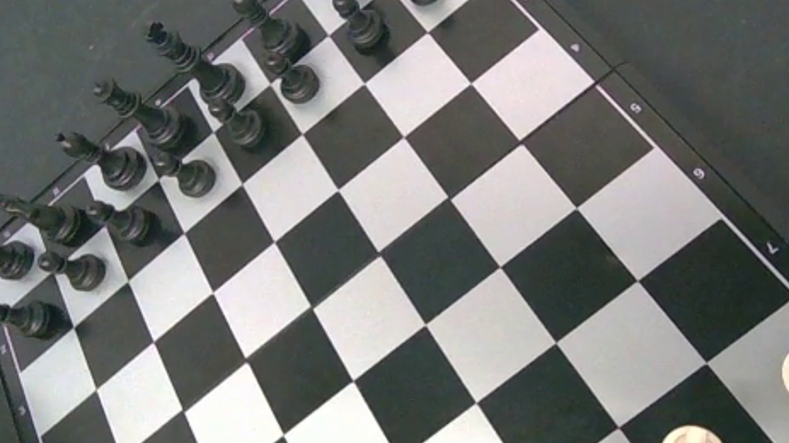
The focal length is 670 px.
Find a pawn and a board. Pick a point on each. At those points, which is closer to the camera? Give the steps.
Pawn: at (84, 270), depth: about 27.3 cm
Board: at (472, 268), depth: about 22.4 cm
Depths: 22.4 < 27.3
Answer: board
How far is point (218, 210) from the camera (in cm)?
26.6
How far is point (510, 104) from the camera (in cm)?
23.7
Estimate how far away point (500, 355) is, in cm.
21.3
